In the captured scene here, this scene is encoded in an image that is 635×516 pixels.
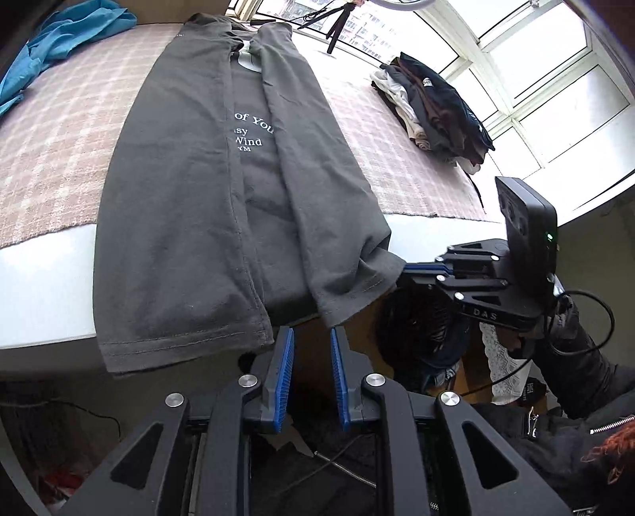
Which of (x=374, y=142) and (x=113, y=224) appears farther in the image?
(x=374, y=142)

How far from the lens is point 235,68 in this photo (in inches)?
9.29

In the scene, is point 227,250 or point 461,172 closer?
point 227,250

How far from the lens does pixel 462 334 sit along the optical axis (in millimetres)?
781

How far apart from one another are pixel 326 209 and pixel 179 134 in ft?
0.483

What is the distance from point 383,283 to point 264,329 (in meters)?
0.089

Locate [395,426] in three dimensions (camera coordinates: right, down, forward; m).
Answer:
(0.022, 0.043, 0.054)

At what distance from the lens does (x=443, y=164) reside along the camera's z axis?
0.466 metres

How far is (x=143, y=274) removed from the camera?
125mm

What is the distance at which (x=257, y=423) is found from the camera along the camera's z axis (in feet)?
0.201

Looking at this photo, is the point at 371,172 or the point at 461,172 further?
the point at 461,172

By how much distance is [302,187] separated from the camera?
194 mm

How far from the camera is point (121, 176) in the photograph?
0.435 ft

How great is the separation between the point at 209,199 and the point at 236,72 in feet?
0.721

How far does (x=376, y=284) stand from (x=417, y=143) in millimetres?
405

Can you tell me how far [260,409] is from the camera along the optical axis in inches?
2.58

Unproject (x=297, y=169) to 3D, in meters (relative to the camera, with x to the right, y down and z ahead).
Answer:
(-0.013, -0.084, 0.199)

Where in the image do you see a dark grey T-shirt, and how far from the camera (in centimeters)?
(222, 206), 16.7 centimeters
